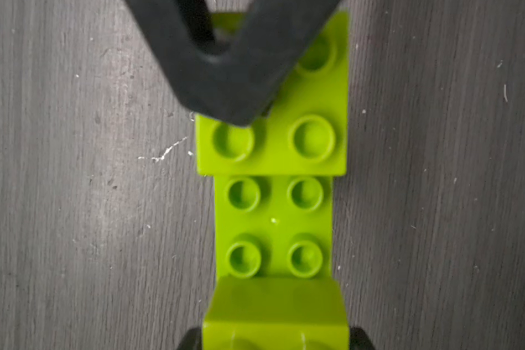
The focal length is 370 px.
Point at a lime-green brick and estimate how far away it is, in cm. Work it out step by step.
Location: (274, 212)
Edge pixels: (215, 227), (331, 226)
Span in the image = √((331 − 215)² + (227 − 226)²) = 116 px
Real span ≈ 3.0 cm
Distance = focal length × real span / span in the image = 370 × 3.0 / 116 = 9.6 cm
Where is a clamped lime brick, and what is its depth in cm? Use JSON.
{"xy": [292, 141], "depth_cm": 7.6}
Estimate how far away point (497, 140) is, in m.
0.223
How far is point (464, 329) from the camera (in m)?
0.235
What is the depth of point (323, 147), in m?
0.078
